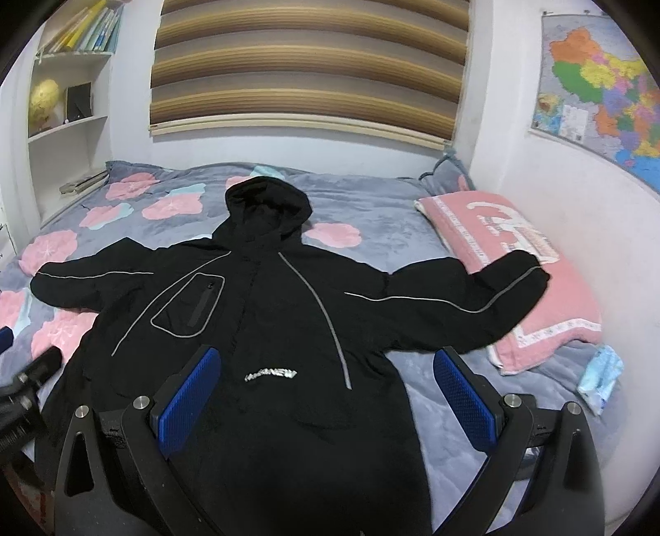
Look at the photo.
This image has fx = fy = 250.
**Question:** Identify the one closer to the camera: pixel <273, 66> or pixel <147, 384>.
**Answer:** pixel <147, 384>

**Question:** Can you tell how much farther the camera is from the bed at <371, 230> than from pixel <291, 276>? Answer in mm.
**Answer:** 191

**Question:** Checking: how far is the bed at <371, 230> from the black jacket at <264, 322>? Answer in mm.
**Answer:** 425

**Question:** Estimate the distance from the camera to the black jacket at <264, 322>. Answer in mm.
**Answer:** 415

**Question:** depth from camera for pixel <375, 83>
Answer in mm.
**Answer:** 762

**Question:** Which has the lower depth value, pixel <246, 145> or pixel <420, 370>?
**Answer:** pixel <420, 370>

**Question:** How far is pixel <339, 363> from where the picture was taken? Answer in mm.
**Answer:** 363

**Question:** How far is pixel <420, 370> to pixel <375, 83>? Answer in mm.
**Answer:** 980

